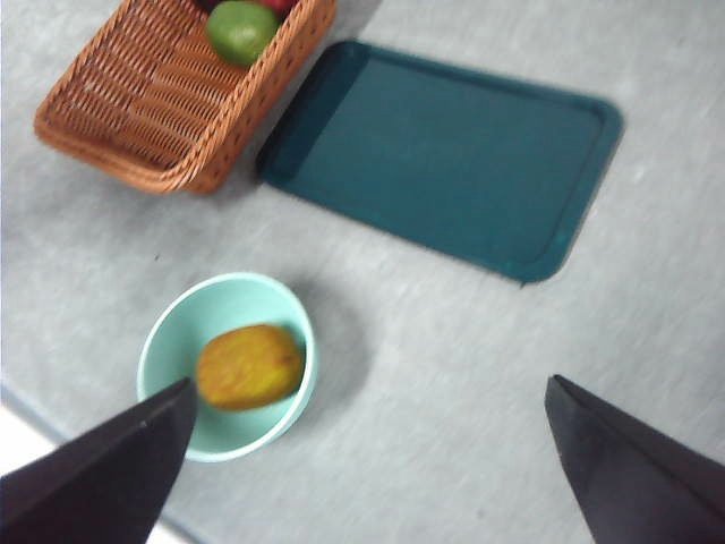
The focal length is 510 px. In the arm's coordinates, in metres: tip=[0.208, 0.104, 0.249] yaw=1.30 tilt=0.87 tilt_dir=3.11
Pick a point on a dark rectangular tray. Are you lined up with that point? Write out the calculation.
Dark rectangular tray: pixel (442, 154)
Where the gripper would land, going straight down: (468, 478)
Offset right in the image ≈ 0.000 m
Offset up in the image ≈ 0.240 m
Image right, in the arm's axes = (cos(yaw), sin(yaw)) = (cos(1.30), sin(1.30)) = (0.267, 0.964)
Image up, in the arm's axes = (-sin(yaw), cos(yaw)) = (-0.964, 0.267)
Move = offset right * image right + offset up * image up = 0.000 * (0.267, 0.964) + 0.240 * (-0.964, 0.267) = (-0.231, 0.064) m
Goal = tip + move = (0.208, 0.104) + (-0.231, 0.064) = (-0.023, 0.168) m
Distance to move = sqrt((-0.231)^2 + 0.064^2) = 0.240 m
Lined up (within 0.02 m)? 0.240 >= 0.02, so no
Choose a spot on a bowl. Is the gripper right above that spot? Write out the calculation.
Bowl: pixel (187, 341)
Where the gripper would land, going straight down: (468, 478)
Offset right in the image ≈ -0.188 m
Offset up in the image ≈ 0.090 m
Image right, in the arm's axes = (cos(yaw), sin(yaw)) = (cos(1.30), sin(1.30)) = (0.267, 0.964)
Image up, in the arm's axes = (-sin(yaw), cos(yaw)) = (-0.964, 0.267)
Move = offset right * image right + offset up * image up = -0.188 * (0.267, 0.964) + 0.090 * (-0.964, 0.267) = (-0.137, -0.157) m
Goal = tip + move = (0.208, 0.104) + (-0.137, -0.157) = (0.071, -0.053) m
Distance to move = sqrt((-0.137)^2 + (-0.157)^2) = 0.208 m
Lined up (within 0.02 m)? 0.208 >= 0.02, so no
